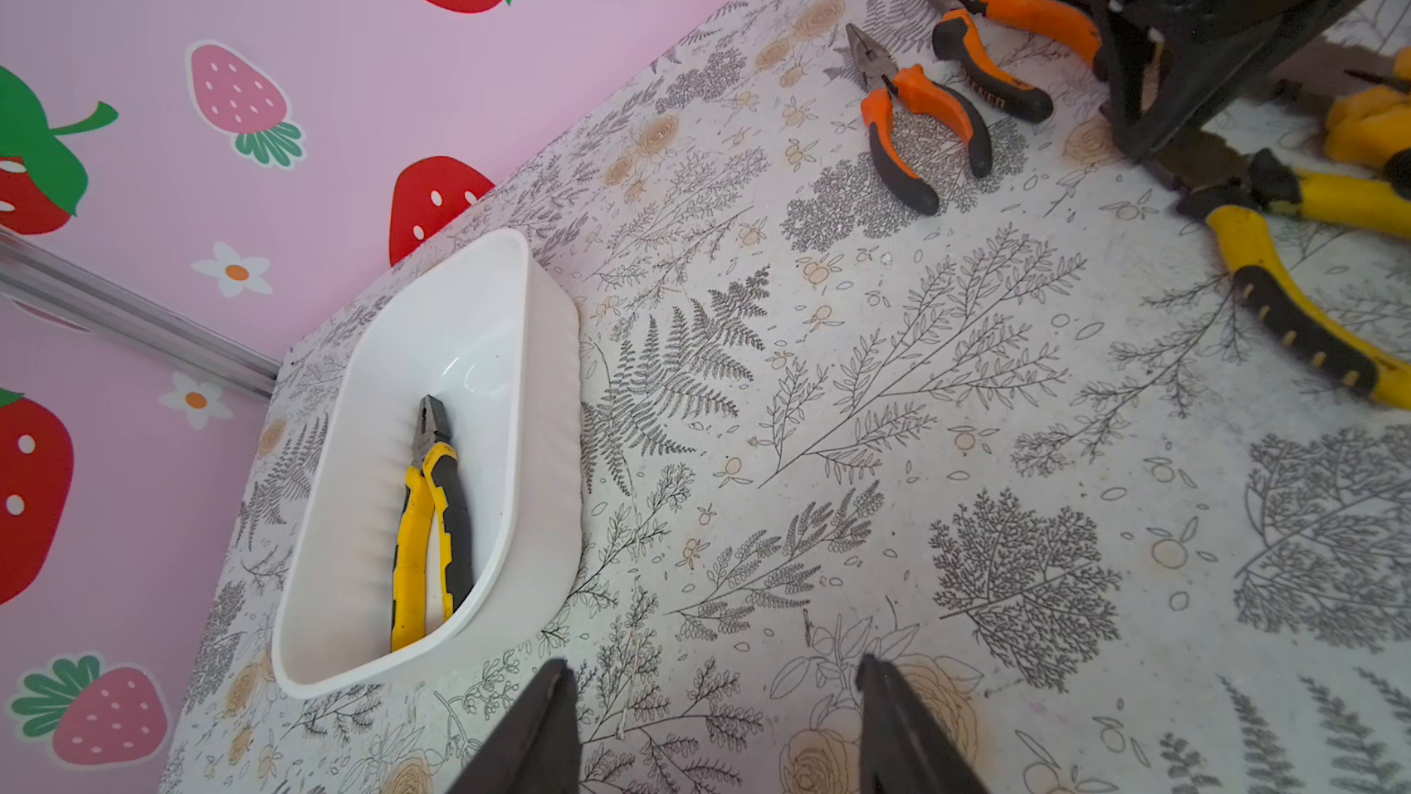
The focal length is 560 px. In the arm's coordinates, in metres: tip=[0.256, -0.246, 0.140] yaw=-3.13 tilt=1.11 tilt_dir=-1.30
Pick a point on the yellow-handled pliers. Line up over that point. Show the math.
Yellow-handled pliers: pixel (1238, 238)
Spot straight below the gripper: (902, 714)
Offset right in the picture ≈ 0.144 m
Offset up in the picture ≈ 0.132 m
Picture right, in the arm's axes = (cos(yaw), sin(yaw)) = (cos(-3.13), sin(-3.13)) = (-1.000, -0.012)
Picture up, in the arm's axes = (-sin(yaw), cos(yaw)) = (0.012, -1.000)
Move = offset right · picture right + offset up · picture up = 0.144 · (-1.000, -0.012) + 0.132 · (0.012, -1.000) = (-0.142, -0.134) m
New position = tip + move = (0.256, -0.246) + (-0.142, -0.134) = (0.114, -0.380) m
Length of the move = √((-0.142)² + (-0.134)²) = 0.195 m
Already lined up (within 0.02 m)? 0.195 ≥ 0.02, so no
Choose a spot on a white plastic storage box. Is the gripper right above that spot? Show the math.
White plastic storage box: pixel (549, 468)
Spot straight below the gripper: (902, 714)
Offset right in the picture ≈ -0.150 m
Offset up in the picture ≈ 0.101 m
Picture right, in the arm's axes = (cos(yaw), sin(yaw)) = (cos(-3.13), sin(-3.13)) = (-1.000, -0.012)
Picture up, in the arm's axes = (-sin(yaw), cos(yaw)) = (0.012, -1.000)
Move = offset right · picture right + offset up · picture up = -0.150 · (-1.000, -0.012) + 0.101 · (0.012, -1.000) = (0.151, -0.099) m
New position = tip + move = (0.256, -0.246) + (0.151, -0.099) = (0.407, -0.345) m
Length of the move = √(0.151² + (-0.099)²) = 0.181 m
Lined up (within 0.02 m)? 0.181 ≥ 0.02, so no
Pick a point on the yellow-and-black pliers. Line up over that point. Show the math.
Yellow-and-black pliers: pixel (415, 545)
Spot straight below the gripper: (902, 714)
Offset right in the picture ≈ -0.274 m
Offset up in the picture ≈ 0.087 m
Picture right, in the arm's axes = (cos(yaw), sin(yaw)) = (cos(-3.13), sin(-3.13)) = (-1.000, -0.012)
Picture up, in the arm's axes = (-sin(yaw), cos(yaw)) = (0.012, -1.000)
Move = offset right · picture right + offset up · picture up = -0.274 · (-1.000, -0.012) + 0.087 · (0.012, -1.000) = (0.275, -0.084) m
New position = tip + move = (0.256, -0.246) + (0.275, -0.084) = (0.531, -0.330) m
Length of the move = √(0.275² + (-0.084)²) = 0.288 m
Already lined up (within 0.02 m)? 0.288 ≥ 0.02, so no
